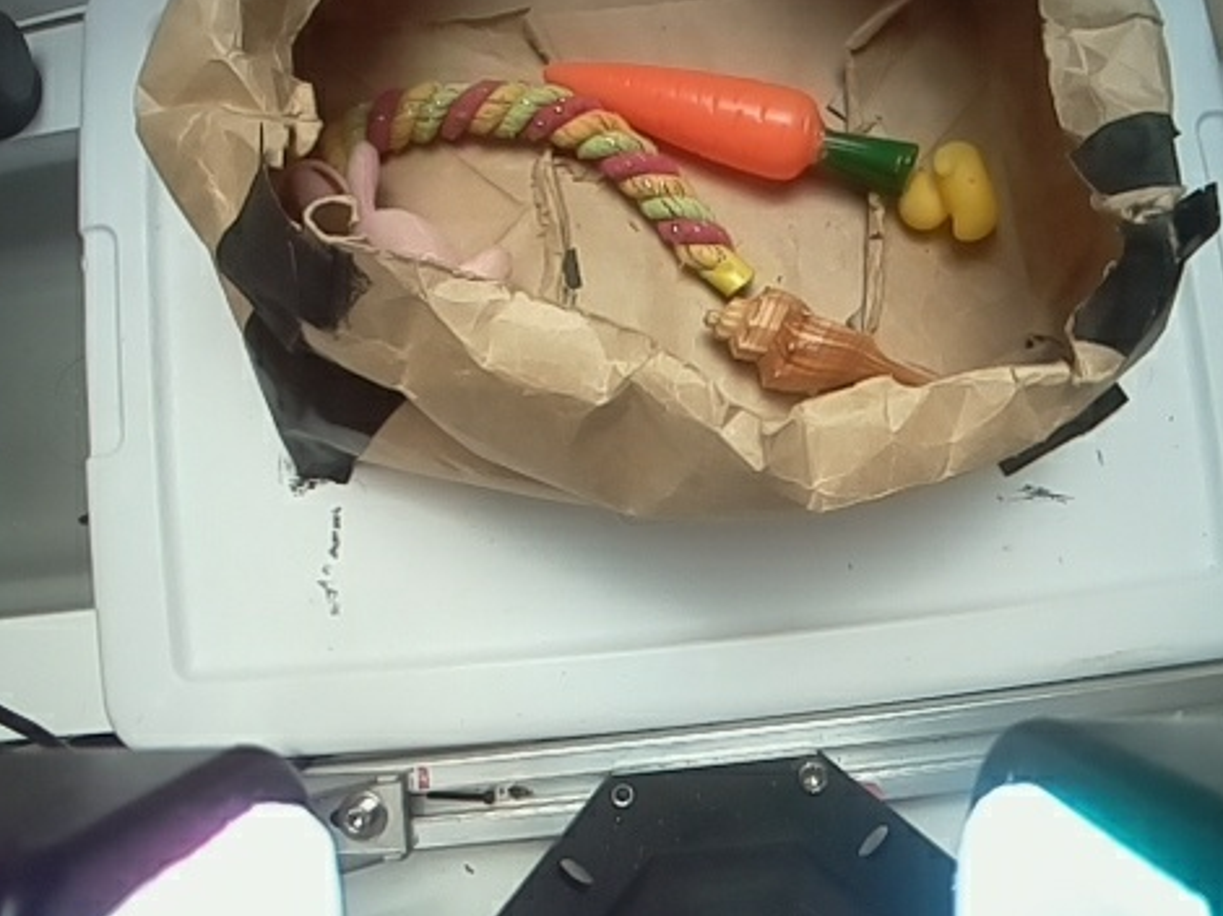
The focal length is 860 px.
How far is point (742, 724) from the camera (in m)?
0.288
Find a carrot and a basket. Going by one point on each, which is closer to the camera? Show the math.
Carrot: pixel (696, 115), depth ≈ 28.2 cm
Basket: pixel (607, 409), depth ≈ 18.8 cm
Comparison: 18.8 < 28.2
Closer: basket
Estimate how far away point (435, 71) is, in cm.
30.1
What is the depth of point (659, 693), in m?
0.289
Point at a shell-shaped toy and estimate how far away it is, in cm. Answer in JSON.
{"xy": [802, 342], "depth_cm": 27.1}
